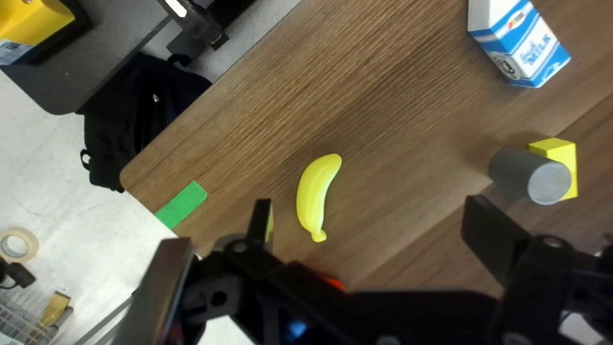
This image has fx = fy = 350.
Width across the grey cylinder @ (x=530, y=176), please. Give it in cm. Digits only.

4.5

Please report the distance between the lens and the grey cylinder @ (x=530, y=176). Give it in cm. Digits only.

33.3

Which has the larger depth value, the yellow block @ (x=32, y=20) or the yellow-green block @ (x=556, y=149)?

yellow-green block

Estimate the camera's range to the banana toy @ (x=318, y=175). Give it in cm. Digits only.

36.8

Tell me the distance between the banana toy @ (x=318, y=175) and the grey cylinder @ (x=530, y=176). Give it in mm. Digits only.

203

